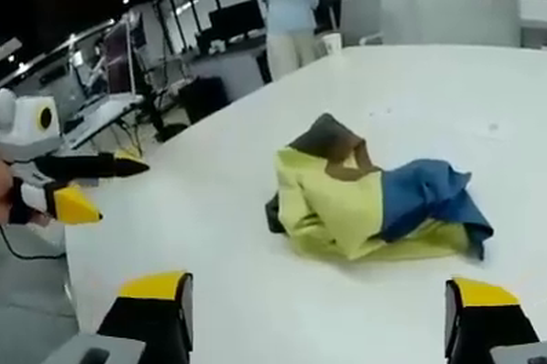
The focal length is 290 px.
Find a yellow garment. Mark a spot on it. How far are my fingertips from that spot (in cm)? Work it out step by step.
Where the fingertips would meet: at (337, 265), depth ≈ 12.8 cm
Yellow garment: at (329, 215), depth ≈ 25.9 cm
Forward = object depth - fingertip depth = 25.9 - 12.8 = 13.1 cm
Right of the fingertips ≈ 0.4 cm
Down from the fingertips ≈ 0.7 cm
Distance = √(forward² + right² + down²) = √(13.1² + 0.4² + 0.7²) = 13.1 cm
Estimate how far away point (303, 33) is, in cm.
218.0
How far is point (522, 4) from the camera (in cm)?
136.4
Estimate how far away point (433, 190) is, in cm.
24.9
